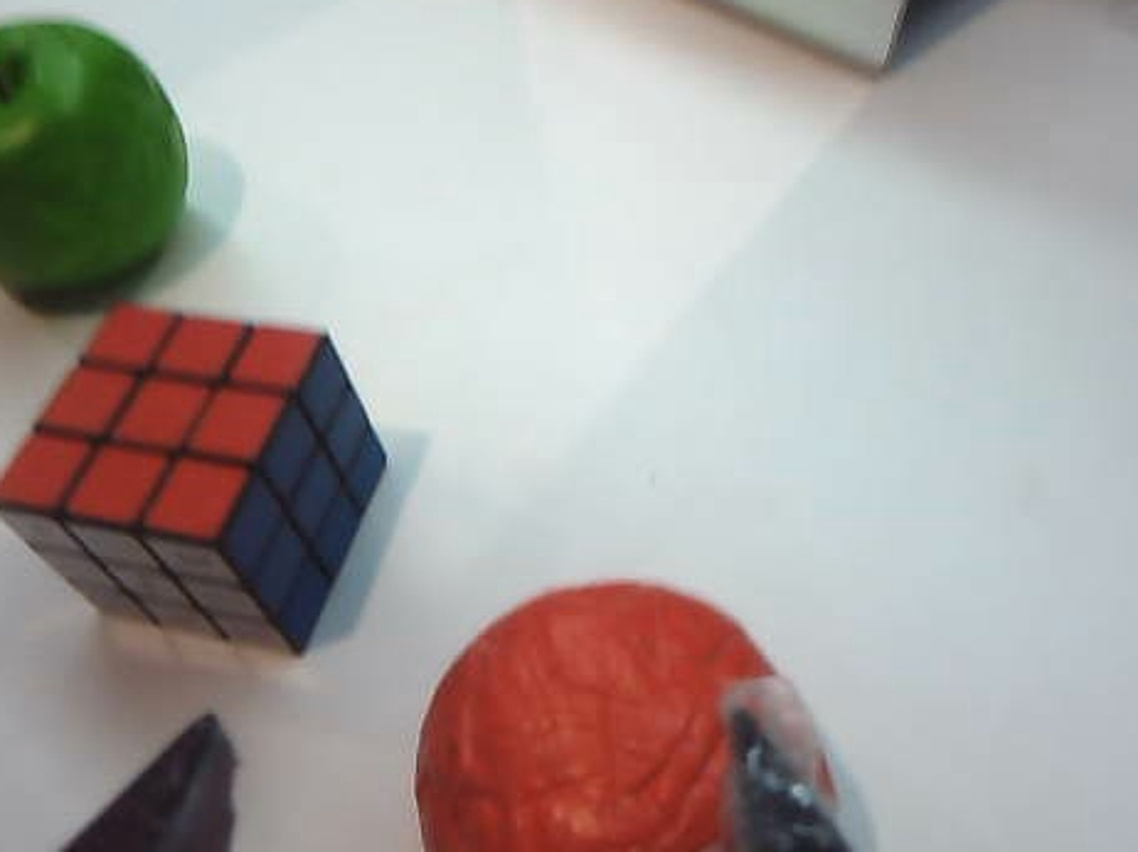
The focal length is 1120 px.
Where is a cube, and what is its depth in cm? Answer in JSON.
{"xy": [195, 474], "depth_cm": 23.6}
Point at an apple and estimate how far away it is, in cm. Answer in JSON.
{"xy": [38, 151], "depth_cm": 30.8}
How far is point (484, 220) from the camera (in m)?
0.359
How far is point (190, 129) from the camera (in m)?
0.407
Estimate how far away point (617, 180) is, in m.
0.363
